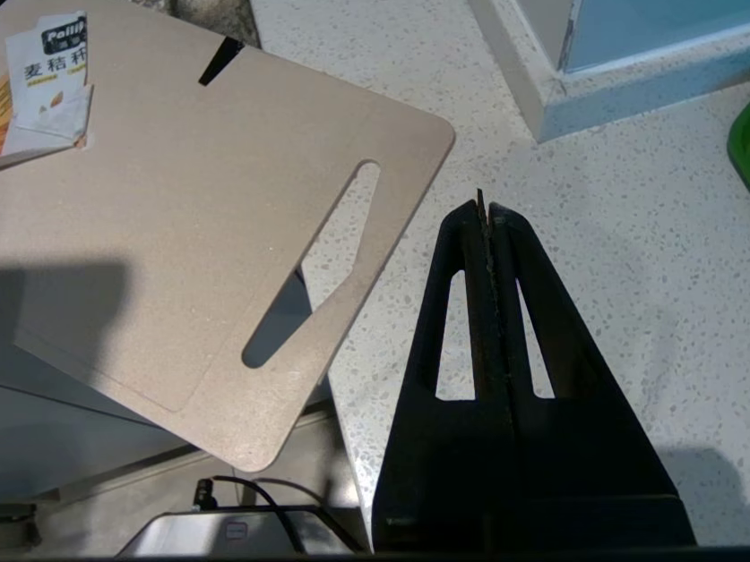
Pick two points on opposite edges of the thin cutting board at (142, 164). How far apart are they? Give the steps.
True size: about 24.9 cm
Edges: (37, 354), (216, 34)
Size in pixels = sqrt((216 - 37)^2 + (354 - 34)^2) = 367 px
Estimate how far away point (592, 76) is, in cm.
34.8
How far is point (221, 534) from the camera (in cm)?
87.2
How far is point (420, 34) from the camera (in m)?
0.422
